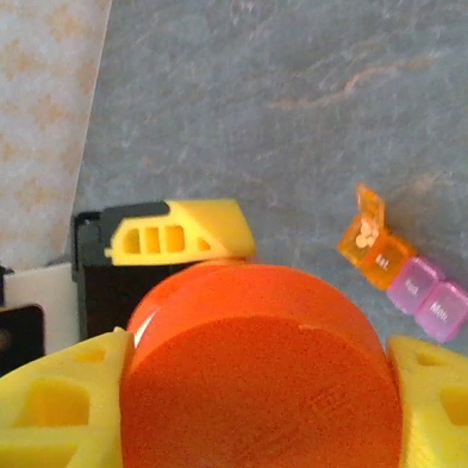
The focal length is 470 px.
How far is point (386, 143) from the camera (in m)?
0.399
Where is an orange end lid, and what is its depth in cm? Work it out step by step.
Pixel: (259, 373)
Edge pixels: (126, 369), (391, 369)
Span in pixels = 391 − 126 = 265 px
Real span ≈ 4.2 cm
Depth = focal length × real span ÷ span in pixels = 470 × 4.2 ÷ 265 = 7.4 cm
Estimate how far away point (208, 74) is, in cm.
54.9
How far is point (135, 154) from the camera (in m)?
0.642
